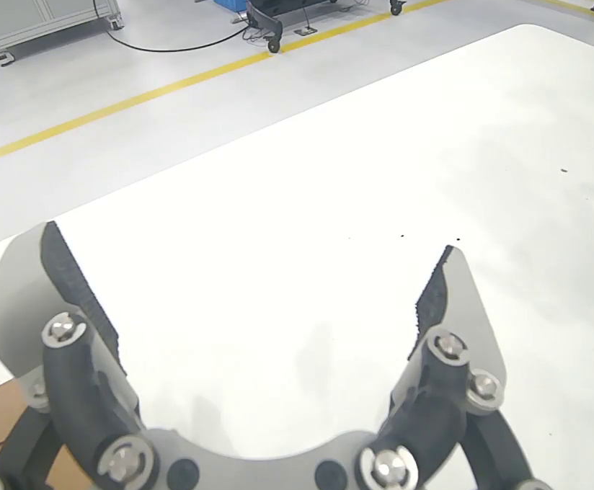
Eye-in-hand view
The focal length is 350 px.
Compared to the spot at pixel [386, 234], how much farther from the lens is the white rounded-corner counter at [504, 151]? Tell me briefly. -> Roughly 7.7 centimetres farther from the camera.
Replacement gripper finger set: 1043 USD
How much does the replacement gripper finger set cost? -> The replacement gripper finger set costs 1043 USD.
Say the depth of the spot at pixel [548, 457]. Tell me briefly. -> It's about 22.2 centimetres away.
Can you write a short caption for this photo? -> An open robotic gripper hovers above a nearly bare white table in a room with a grey floor.
Which of the spot at pixel [202, 21] and the spot at pixel [42, 314] is at the front, depth-wise? Tell me briefly. -> Should be the spot at pixel [42, 314].
how far away is the spot at pixel [2, 171] from the camera in this shot
Tell me briefly. -> It's roughly 134.4 centimetres from the lens.
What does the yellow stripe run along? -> The yellow stripe runs along the grey floor.
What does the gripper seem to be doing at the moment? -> Hovering open, holding nothing
